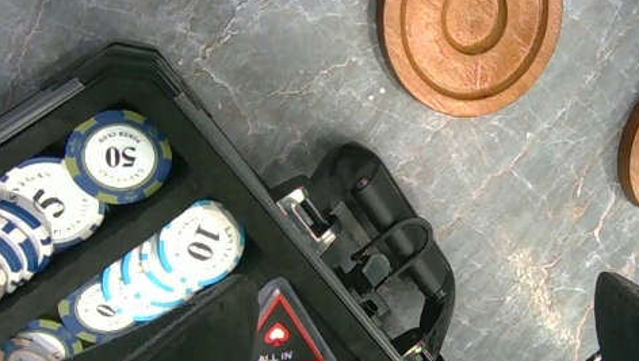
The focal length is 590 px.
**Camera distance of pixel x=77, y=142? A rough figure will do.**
approx. 10 inches

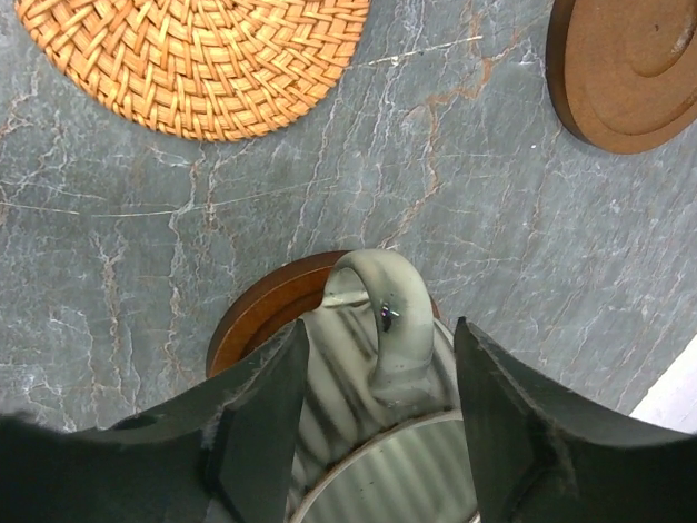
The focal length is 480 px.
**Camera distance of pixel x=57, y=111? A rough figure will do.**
approx. 6 inches

